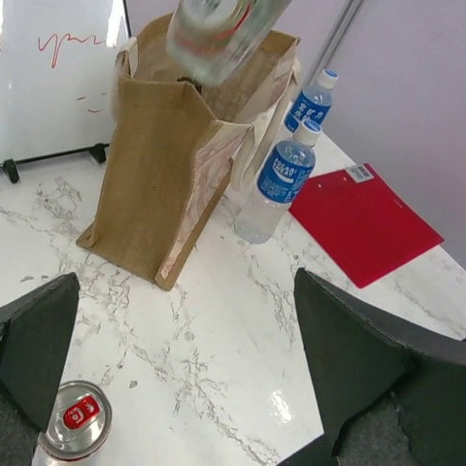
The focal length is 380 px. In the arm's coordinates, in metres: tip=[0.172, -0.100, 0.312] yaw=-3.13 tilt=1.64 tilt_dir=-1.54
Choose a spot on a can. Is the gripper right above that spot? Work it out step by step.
Can: at (81, 421)
Spot straight below the gripper: (103, 465)
Gap right in the picture ≈ -0.029 m
Gap up in the picture ≈ -0.004 m
Picture right, in the arm's axes = (cos(yaw), sin(yaw)) = (cos(-3.13), sin(-3.13)) = (-1.000, -0.012)
Picture up, in the arm's axes = (-sin(yaw), cos(yaw)) = (0.012, -1.000)
Move = gap right × picture right + gap up × picture up = -0.029 × (-1.000, -0.012) + (-0.004) × (0.012, -1.000) = (0.029, 0.004) m
New position = tip + move = (0.172, -0.100) + (0.029, 0.004) = (0.201, -0.096) m
Distance to move = √(0.029² + 0.004²) = 0.029 m
Lined up (within 0.02 m)? 0.029 ≥ 0.02, so no
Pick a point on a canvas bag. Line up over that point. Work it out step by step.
Canvas bag: at (178, 140)
Spot straight below the gripper: (103, 465)
Gap right in the picture ≈ 0.016 m
Gap up in the picture ≈ 0.250 m
Picture right, in the arm's axes = (cos(yaw), sin(yaw)) = (cos(-3.13), sin(-3.13)) = (-1.000, -0.012)
Picture up, in the arm's axes = (-sin(yaw), cos(yaw)) = (0.012, -1.000)
Move = gap right × picture right + gap up × picture up = 0.016 × (-1.000, -0.012) + 0.250 × (0.012, -1.000) = (-0.013, -0.250) m
New position = tip + move = (0.172, -0.100) + (-0.013, -0.250) = (0.159, -0.350) m
Distance to move = √((-0.013)² + (-0.250)²) = 0.250 m
Lined up before moving (within 0.02 m)? 0.250 ≥ 0.02, so no
